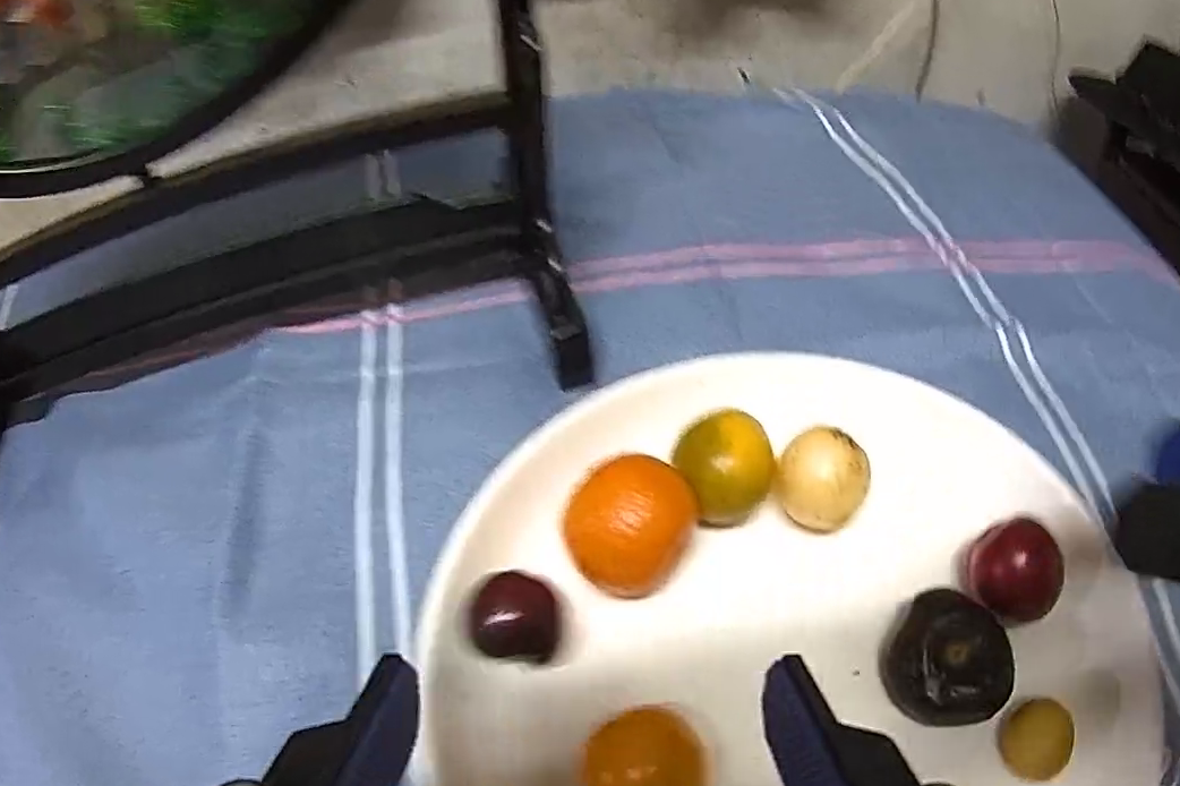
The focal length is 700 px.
How much is the width of the orange at pixel (629, 521) in cm?
Answer: around 3.9 cm
depth from camera for the orange at pixel (629, 521)
[cm]
Answer: around 21.5 cm
